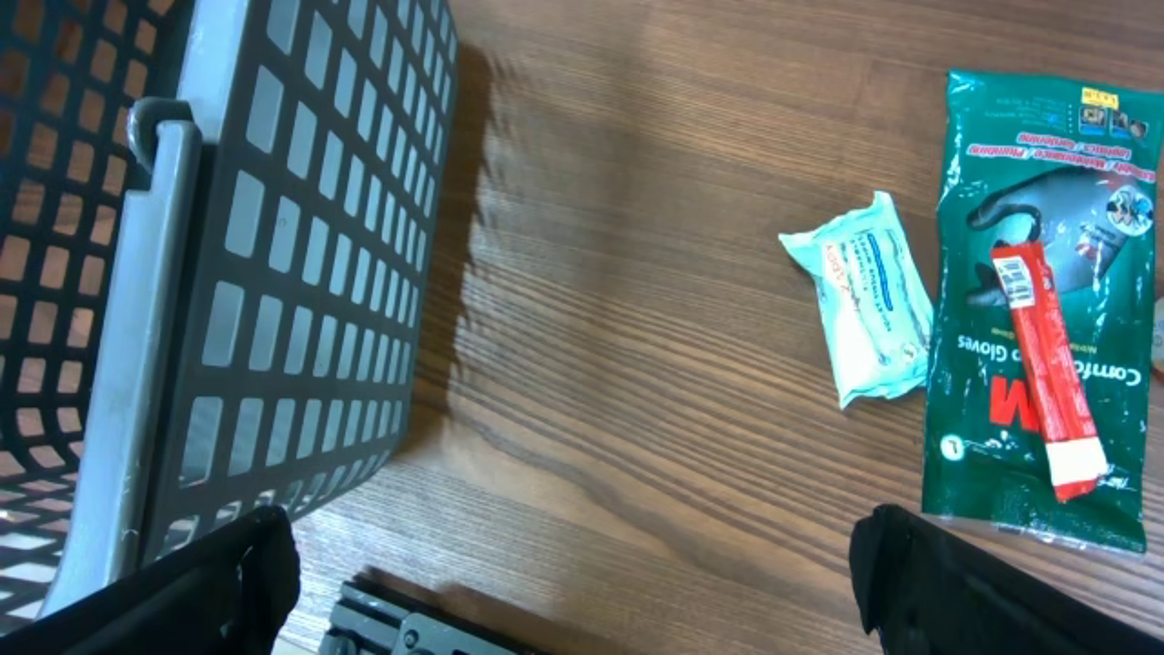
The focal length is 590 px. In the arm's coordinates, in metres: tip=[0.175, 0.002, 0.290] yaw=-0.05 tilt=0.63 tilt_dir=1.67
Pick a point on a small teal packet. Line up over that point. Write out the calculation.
Small teal packet: at (855, 257)
Going straight down, the gripper lands at: (629, 453)
Gap right in the image ≈ 0.140 m
Gap up in the image ≈ 0.121 m
Image right, in the arm's axes = (cos(yaw), sin(yaw)) = (cos(-0.05), sin(-0.05)) = (0.999, -0.050)
Image up, in the arm's axes = (-sin(yaw), cos(yaw)) = (0.050, 0.999)
Move = gap right × image right + gap up × image up = 0.140 × (0.999, -0.050) + 0.121 × (0.050, 0.999) = (0.146, 0.114) m
New position = tip + move = (0.175, 0.002) + (0.146, 0.114) = (0.321, 0.116) m
Distance to move = √(0.146² + 0.114²) = 0.185 m
Lined up already (within 0.02 m)? 0.185 ≥ 0.02, so no
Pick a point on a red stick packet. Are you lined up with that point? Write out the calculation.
Red stick packet: at (1077, 461)
Going straight down, the gripper lands at: (629, 453)
Gap right in the image ≈ 0.263 m
Gap up in the image ≈ -0.001 m
Image right, in the arm's axes = (cos(yaw), sin(yaw)) = (cos(-0.05), sin(-0.05)) = (0.999, -0.050)
Image up, in the arm's axes = (-sin(yaw), cos(yaw)) = (0.050, 0.999)
Move = gap right × image right + gap up × image up = 0.263 × (0.999, -0.050) + (-0.001) × (0.050, 0.999) = (0.263, -0.014) m
New position = tip + move = (0.175, 0.002) + (0.263, -0.014) = (0.438, -0.012) m
Distance to move = √(0.263² + (-0.014)²) = 0.263 m
Lined up (within 0.02 m)? 0.263 ≥ 0.02, so no
